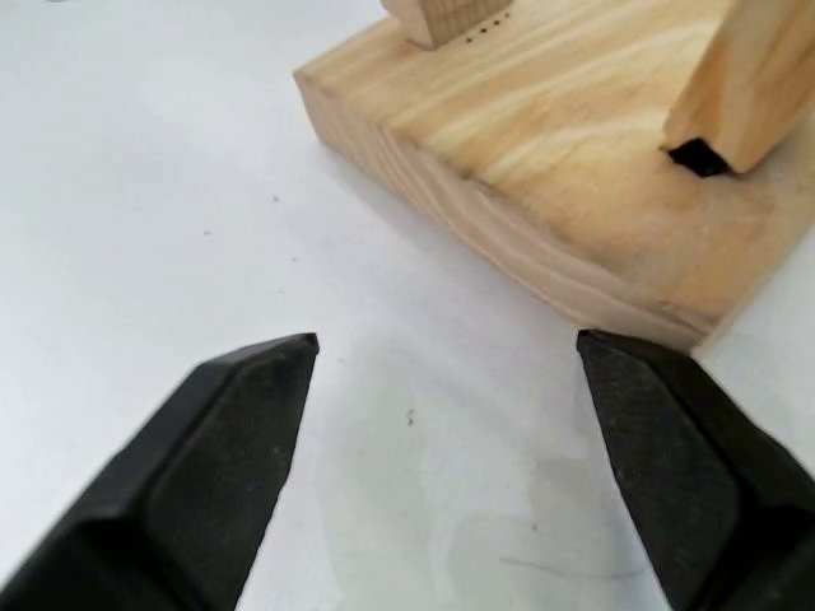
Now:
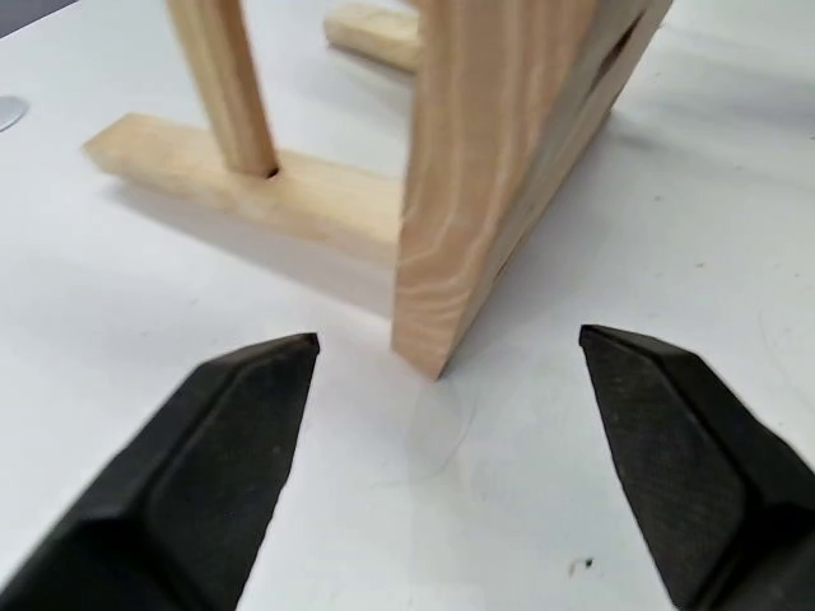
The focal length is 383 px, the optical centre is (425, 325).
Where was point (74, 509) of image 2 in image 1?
on the gripper
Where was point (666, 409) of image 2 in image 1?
on the gripper
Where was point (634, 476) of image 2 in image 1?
on the gripper
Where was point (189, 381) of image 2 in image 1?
on the gripper
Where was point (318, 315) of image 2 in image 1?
[417, 270]
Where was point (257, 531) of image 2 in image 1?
on the gripper
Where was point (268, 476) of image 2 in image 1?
on the gripper
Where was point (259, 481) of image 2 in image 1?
on the gripper
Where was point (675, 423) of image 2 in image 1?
on the gripper
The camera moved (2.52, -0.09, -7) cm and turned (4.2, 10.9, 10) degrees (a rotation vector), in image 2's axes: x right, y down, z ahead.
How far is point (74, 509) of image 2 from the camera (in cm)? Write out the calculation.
Match in image 1: it moves with the camera, so can't triangulate
Depth ≈ 4.8 cm
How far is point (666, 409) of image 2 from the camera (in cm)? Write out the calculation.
Match in image 1: it moves with the camera, so can't triangulate
Depth ≈ 6.5 cm
